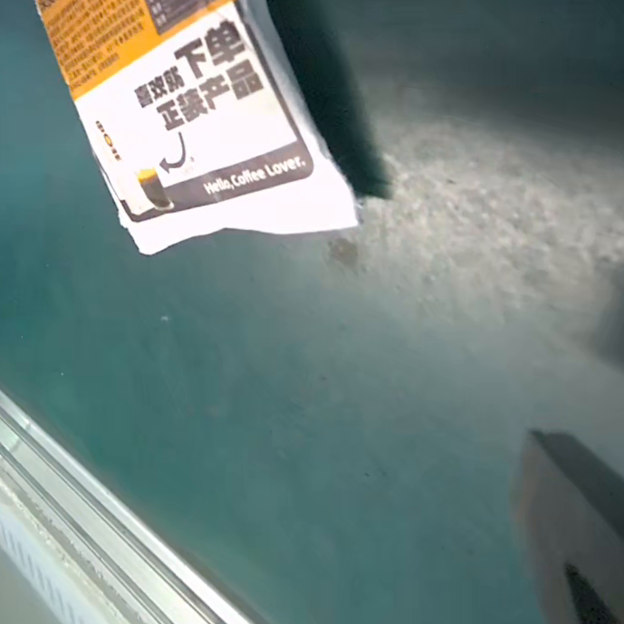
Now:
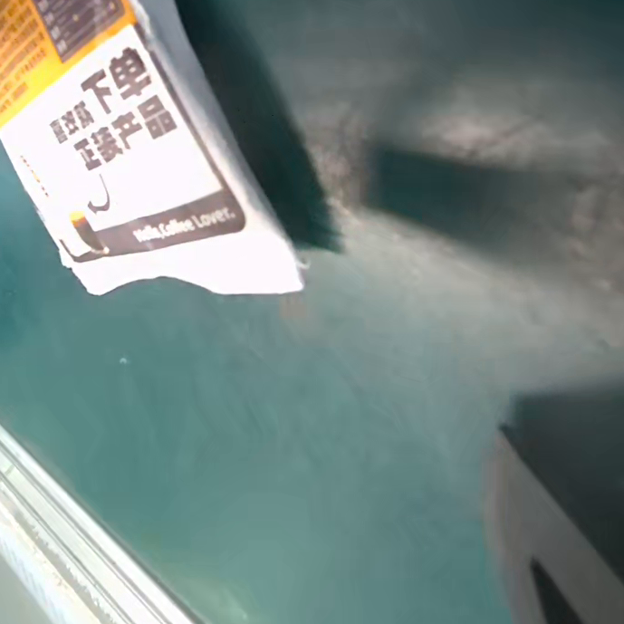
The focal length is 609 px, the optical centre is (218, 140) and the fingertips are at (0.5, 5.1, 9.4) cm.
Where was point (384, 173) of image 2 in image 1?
[435, 130]
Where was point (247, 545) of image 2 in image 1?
[278, 500]
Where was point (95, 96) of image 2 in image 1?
[188, 62]
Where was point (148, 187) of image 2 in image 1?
[225, 142]
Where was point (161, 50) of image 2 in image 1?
[254, 23]
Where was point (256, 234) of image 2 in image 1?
[323, 178]
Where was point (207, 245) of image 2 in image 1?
[274, 193]
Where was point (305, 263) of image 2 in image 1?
[361, 203]
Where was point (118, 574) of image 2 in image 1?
[133, 545]
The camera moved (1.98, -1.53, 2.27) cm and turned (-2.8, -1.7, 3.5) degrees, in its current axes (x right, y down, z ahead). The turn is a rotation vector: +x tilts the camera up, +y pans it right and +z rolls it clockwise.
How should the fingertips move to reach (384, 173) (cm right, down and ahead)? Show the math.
Match in image 1: (435, 130)
Lens distortion: small
Without the rotation = (435, 130) rotated by (2.8, 1.7, -3.5) degrees = (454, 86)
Parallax in y = 86 - 173 = -87 px
Pixels from centre = 86 - 140 = -54 px
Depth = (focal length * move down - pixels from centre * move ahead) / parallax = (609 * (-1.53) - (-54) * 2.27) / (-87) = (-931.77 - (-122.58)) / (-87) = -809.19 / (-87) = 9.3 cm
Right of the camera = (x - centre x) * depth / focal length = (384 - 218) * 9.3 / 609 = 2.5 cm
Down from the camera = (y - centre y) * depth / focal length = (173 - 140) * 9.3 / 609 = 0.5 cm
From the fingertips = (right, down, depth) - fingertips = (2.5, 0.5, 9.3) - (0.5, 5.1, 9.4) = (2.0, -4.6, -0.1) cm
Would the fingertips close on that exact spot? no
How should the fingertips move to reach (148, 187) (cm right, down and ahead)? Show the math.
Match in image 1: (225, 142)
Lens distortion: small
Without the rotation = (225, 142) rotated by (2.8, 1.7, -3.5) degrees = (242, 111)
Parallax in x = 242 - 148 = 94 px
Pixels from centre = 242 - 218 = 24 px
Depth = (focal length * move right - pixels from centre * move ahead) / parallax = (609 * 1.98 - 24 * 2.27) / 94 = (1205.82 - 54.48) / 94 = 1151.34 / 94 = 12.2 cm
Right of the camera = (x - centre x) * depth / focal length = (148 - 218) * 12.2 / 609 = -1.4 cm
Down from the camera = (y - centre y) * depth / focal length = (187 - 140) * 12.2 / 609 = 0.9 cm
From the fingertips = (right, down, depth) - fingertips = (-1.4, 0.9, 12.2) - (0.5, 5.1, 9.4) = (-1.9, -4.2, 2.8) cm
Would the fingertips close on that exact spot? no
